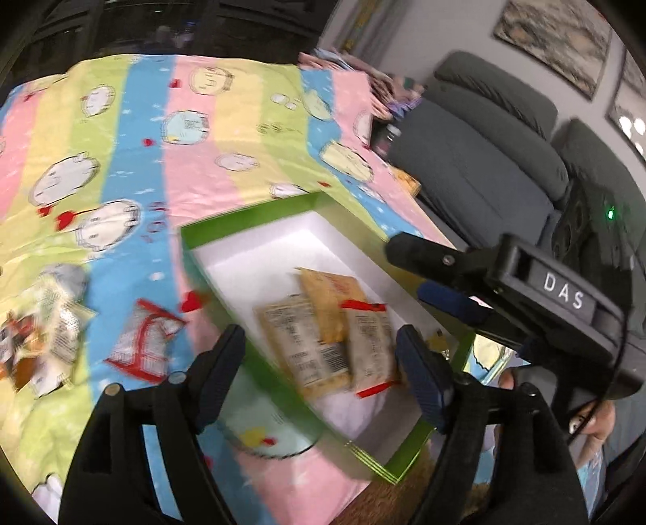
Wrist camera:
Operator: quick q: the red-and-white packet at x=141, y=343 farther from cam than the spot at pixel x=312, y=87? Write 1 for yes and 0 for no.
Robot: 0
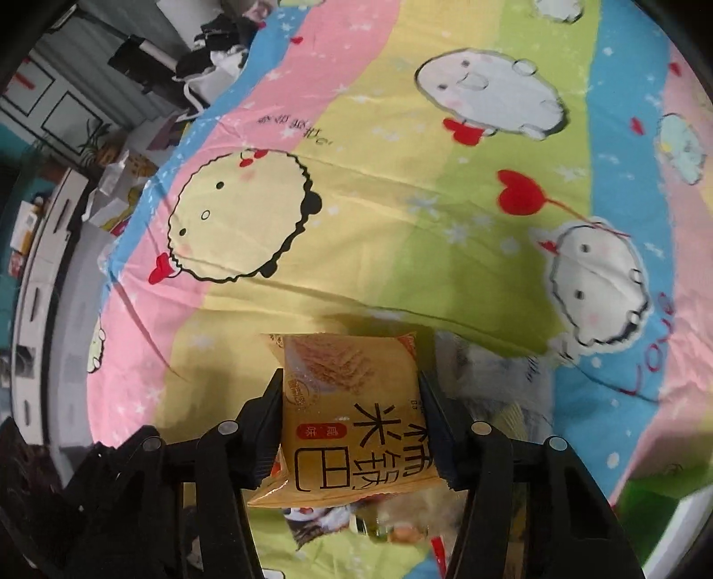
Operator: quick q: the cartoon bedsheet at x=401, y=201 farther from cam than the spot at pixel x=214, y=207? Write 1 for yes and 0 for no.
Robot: 0
